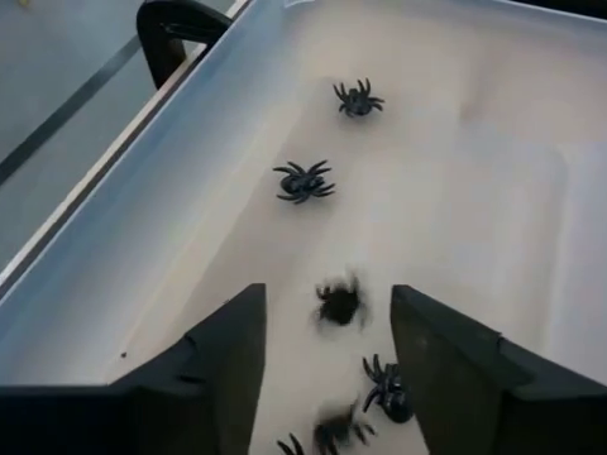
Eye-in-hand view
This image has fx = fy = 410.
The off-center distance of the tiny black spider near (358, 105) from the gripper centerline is 0.028 metres right.
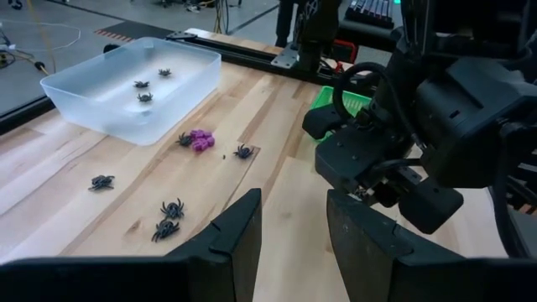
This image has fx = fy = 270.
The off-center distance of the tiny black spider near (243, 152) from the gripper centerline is 0.054 metres left.
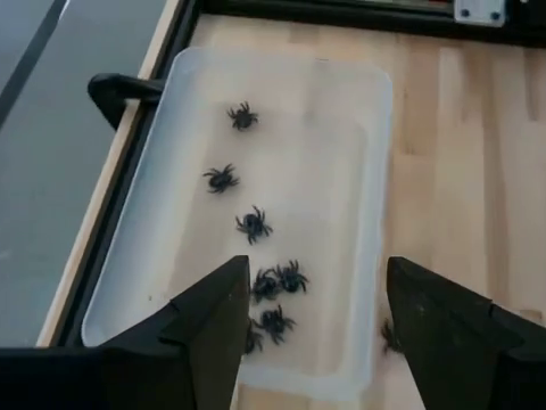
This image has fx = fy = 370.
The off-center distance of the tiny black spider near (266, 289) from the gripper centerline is 0.027 metres left.
